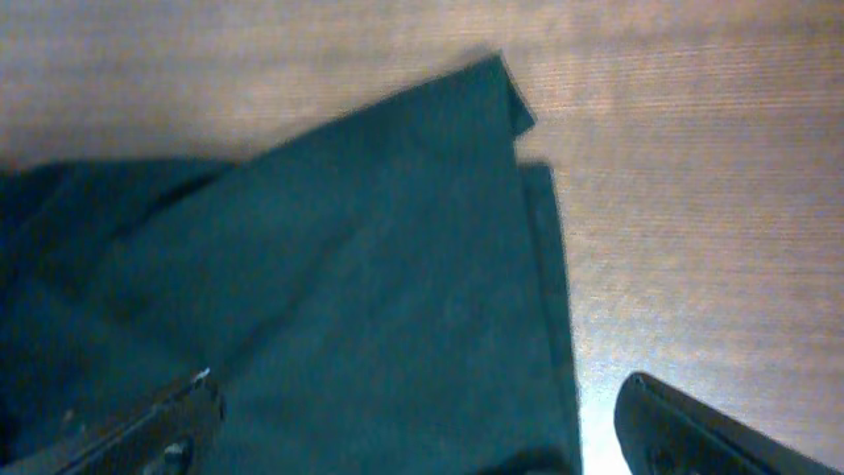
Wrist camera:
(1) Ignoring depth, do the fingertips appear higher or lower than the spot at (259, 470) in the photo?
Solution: higher
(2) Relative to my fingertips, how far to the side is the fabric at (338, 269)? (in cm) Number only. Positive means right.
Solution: -4.9
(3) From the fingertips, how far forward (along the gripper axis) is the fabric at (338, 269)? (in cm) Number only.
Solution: 15.2
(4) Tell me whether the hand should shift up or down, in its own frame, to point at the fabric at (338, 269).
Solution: down
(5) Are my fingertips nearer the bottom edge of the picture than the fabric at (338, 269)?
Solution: yes
